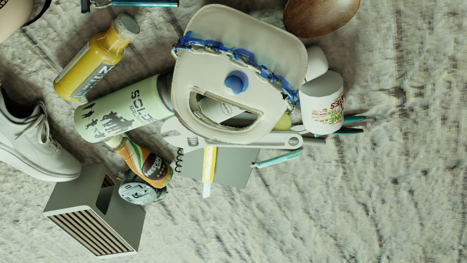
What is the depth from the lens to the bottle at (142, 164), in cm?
71.8
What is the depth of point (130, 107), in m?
0.565
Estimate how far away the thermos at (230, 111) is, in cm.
57.5
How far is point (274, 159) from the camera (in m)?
0.725
